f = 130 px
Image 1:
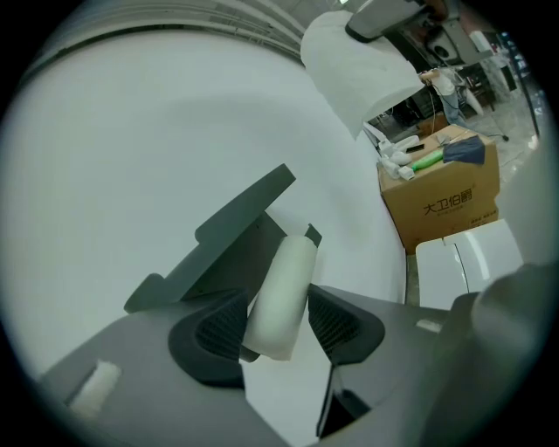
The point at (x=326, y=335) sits 6.7 centimetres from the camera.
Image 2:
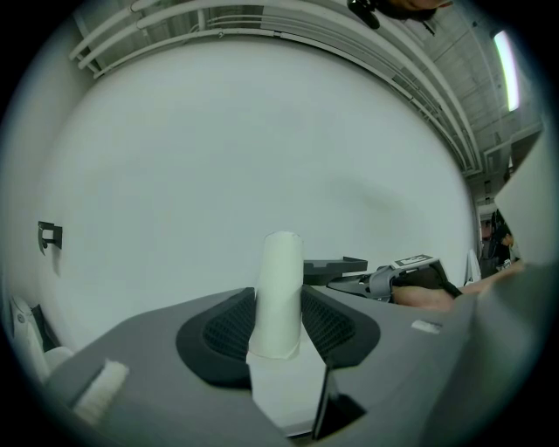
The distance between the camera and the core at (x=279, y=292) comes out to 10.8 centimetres.
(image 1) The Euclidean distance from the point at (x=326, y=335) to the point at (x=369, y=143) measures 165.1 centimetres.
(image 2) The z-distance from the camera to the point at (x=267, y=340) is 9.6 centimetres.
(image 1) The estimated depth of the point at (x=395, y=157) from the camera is 71.5 centimetres.
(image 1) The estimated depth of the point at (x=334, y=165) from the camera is 37.4 centimetres.
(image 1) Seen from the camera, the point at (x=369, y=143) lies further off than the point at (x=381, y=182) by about 37.5 centimetres.
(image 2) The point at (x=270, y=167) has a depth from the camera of 31.3 centimetres.
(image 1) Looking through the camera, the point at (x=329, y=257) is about 24.1 centimetres away.
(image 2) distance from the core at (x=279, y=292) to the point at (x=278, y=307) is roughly 1.4 centimetres
